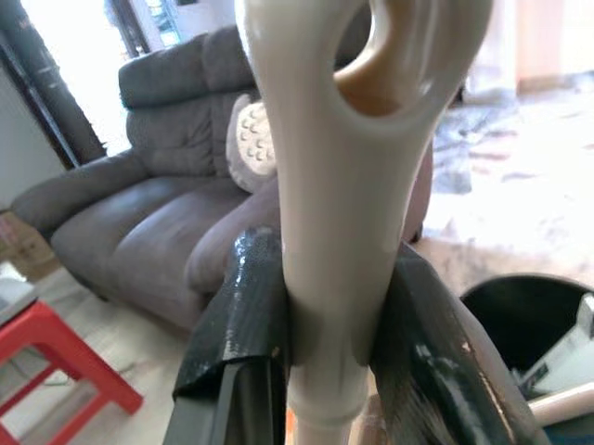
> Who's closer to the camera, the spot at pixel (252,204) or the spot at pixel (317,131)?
spot at pixel (317,131)
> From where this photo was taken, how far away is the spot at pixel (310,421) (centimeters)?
9.7
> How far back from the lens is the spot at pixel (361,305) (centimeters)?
7.0
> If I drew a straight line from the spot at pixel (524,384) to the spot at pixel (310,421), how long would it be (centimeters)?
84.8
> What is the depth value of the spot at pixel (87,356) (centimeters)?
101.8
